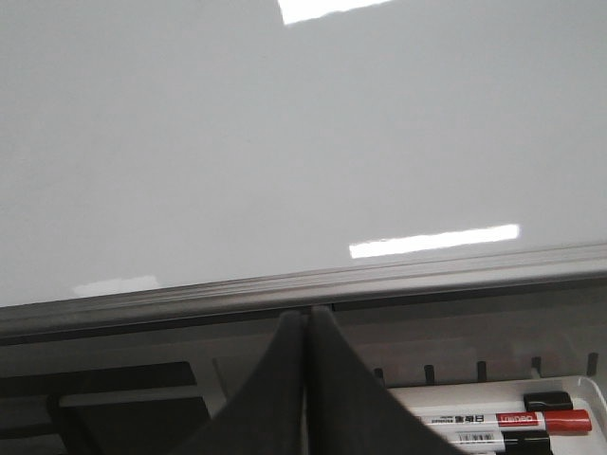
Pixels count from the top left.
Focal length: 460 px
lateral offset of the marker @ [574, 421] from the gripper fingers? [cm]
Should be 19.5 cm to the right.
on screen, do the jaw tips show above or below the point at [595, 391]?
The jaw tips appear above the point at [595, 391] in the shot.
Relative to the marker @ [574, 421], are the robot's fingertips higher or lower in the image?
In the image, the robot's fingertips appear higher than the marker @ [574, 421].
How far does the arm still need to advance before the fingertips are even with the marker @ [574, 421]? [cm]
Approximately 16.4 cm.
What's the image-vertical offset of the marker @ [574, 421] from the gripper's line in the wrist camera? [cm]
Looks like 18.6 cm down.
